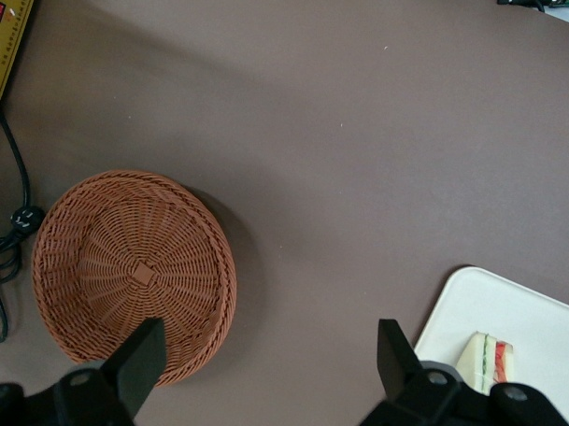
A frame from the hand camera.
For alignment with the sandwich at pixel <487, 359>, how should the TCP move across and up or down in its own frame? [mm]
It's 248mm to the right and 186mm down in the gripper's frame.

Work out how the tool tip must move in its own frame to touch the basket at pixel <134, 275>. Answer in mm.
The hand-frame displacement from the fingertips to the basket at pixel <134, 275> is 226mm to the left, 104mm down and 344mm forward.

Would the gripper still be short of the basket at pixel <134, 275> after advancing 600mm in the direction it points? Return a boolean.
false

